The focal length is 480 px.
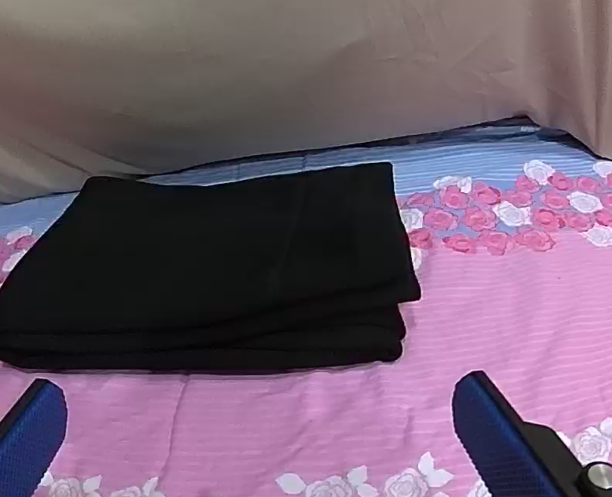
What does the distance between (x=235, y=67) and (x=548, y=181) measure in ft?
1.067

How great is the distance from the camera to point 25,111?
43.1 cm

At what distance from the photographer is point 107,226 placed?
373mm

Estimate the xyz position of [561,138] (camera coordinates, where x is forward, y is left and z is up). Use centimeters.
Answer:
(49.7, -30.3, 12.7)

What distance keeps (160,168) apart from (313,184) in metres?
0.225

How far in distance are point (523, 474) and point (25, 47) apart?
1.555ft

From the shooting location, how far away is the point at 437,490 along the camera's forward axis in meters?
0.209

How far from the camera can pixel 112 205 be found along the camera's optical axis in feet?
1.322

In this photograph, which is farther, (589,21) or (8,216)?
(8,216)

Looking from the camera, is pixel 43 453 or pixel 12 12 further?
pixel 12 12

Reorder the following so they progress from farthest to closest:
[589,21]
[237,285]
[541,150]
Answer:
[541,150] > [589,21] > [237,285]

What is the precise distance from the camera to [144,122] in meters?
0.446

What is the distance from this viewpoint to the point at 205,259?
0.322 meters

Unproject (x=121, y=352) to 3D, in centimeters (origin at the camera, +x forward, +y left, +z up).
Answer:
(28.8, 11.8, -6.8)

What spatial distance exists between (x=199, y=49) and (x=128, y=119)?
0.114 meters

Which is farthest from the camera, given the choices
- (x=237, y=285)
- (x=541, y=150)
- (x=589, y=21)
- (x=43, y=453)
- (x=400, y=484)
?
(x=541, y=150)

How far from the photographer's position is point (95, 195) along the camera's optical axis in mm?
422

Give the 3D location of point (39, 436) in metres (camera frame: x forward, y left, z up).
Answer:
(0.091, 0.060, -0.044)

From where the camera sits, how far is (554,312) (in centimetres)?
29.9

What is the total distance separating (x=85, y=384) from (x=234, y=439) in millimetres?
116

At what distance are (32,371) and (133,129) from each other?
0.266 metres

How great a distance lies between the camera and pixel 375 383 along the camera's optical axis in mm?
272

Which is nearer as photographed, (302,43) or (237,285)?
(237,285)
